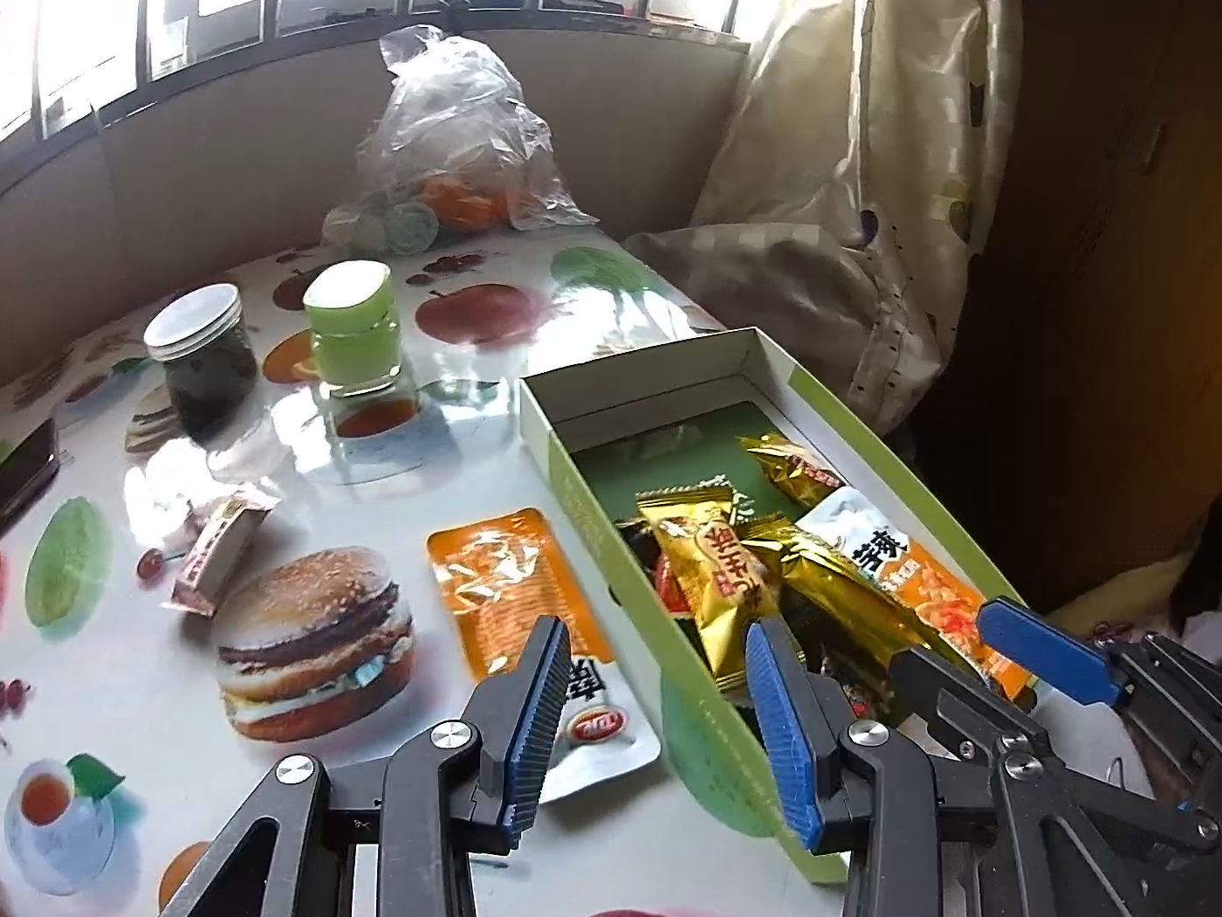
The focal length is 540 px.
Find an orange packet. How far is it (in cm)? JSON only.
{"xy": [504, 573], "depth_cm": 21.1}
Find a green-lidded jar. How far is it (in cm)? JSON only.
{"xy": [349, 305], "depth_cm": 23.2}
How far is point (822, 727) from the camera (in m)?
0.080
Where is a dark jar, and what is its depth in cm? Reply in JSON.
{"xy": [209, 391], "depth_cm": 23.7}
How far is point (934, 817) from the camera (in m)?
0.056
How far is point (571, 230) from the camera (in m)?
0.447
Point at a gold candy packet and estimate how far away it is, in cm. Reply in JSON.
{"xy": [723, 585], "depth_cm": 17.5}
